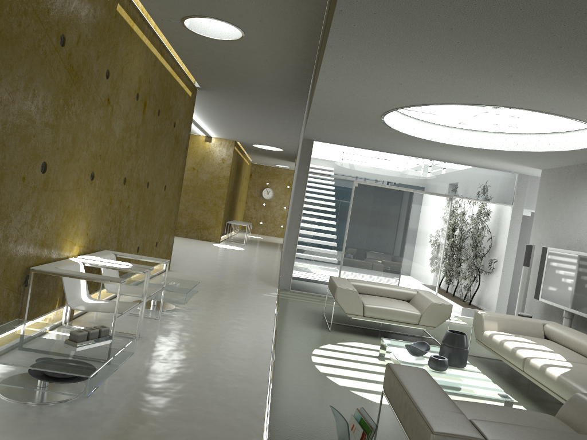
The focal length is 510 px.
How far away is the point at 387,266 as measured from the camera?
29.7ft

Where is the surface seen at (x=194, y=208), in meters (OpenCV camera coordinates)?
(-3.14, -0.37, 16.13)

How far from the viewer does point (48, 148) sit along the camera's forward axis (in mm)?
3993

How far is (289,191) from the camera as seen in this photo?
949 inches

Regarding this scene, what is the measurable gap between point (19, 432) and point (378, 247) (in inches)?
275

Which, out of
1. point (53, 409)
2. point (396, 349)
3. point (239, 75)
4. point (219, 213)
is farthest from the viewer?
point (219, 213)

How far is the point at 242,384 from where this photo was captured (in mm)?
4029

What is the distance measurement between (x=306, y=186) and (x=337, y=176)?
577 mm

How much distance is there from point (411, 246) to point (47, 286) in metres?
6.29

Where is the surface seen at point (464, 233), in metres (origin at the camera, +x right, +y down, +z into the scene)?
(3.63, 0.29, 10.77)

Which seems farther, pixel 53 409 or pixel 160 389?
pixel 160 389

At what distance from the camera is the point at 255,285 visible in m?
9.04

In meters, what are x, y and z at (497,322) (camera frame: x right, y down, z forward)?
(2.38, 1.19, 5.92)

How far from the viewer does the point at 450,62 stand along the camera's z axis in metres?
3.80

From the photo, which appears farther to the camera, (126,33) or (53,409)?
(126,33)

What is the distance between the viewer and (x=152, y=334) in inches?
197

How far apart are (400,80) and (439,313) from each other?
3.16m

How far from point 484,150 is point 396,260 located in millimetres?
2610

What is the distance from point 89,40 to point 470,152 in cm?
555

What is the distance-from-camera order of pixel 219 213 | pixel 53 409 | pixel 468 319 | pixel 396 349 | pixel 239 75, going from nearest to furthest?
pixel 53 409 < pixel 396 349 < pixel 239 75 < pixel 468 319 < pixel 219 213

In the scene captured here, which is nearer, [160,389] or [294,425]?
[294,425]

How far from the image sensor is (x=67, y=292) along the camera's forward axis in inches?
164

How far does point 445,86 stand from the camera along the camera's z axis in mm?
4427
